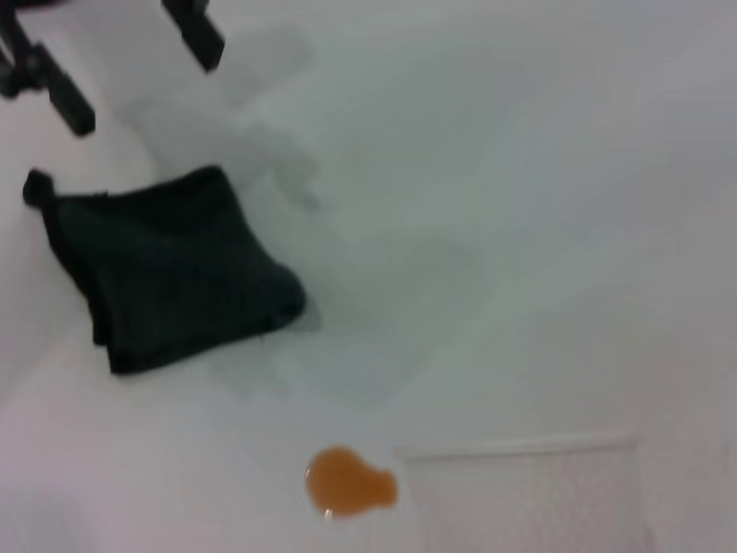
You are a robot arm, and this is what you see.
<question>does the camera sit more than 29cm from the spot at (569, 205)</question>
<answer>Yep</answer>
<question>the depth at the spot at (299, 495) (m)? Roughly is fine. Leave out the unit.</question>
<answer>0.28</answer>
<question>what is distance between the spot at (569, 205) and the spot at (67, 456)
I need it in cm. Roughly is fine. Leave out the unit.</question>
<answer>27</answer>
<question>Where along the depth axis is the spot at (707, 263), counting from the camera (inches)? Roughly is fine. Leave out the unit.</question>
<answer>13</answer>
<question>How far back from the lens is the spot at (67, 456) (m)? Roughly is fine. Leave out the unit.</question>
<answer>0.30</answer>
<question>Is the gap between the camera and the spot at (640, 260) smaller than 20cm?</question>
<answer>Nope</answer>
